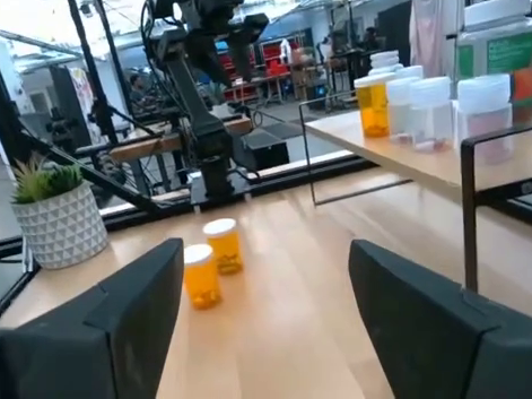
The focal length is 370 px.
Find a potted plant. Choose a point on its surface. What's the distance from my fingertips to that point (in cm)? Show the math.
Where the fingertips would meet: at (272, 259), depth ≈ 10.9 cm
Potted plant: at (53, 200), depth ≈ 60.5 cm
Ahead = object depth - fingertip depth = 60.5 - 10.9 = 49.6 cm
Right of the fingertips ≈ -31.3 cm
Down from the fingertips ≈ -1.2 cm
Distance = √(ahead² + right² + down²) = √(49.6² + (-31.3)² + (-1.2)²) = 58.7 cm
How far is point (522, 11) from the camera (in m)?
0.323
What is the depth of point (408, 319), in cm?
7.7
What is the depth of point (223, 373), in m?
0.335
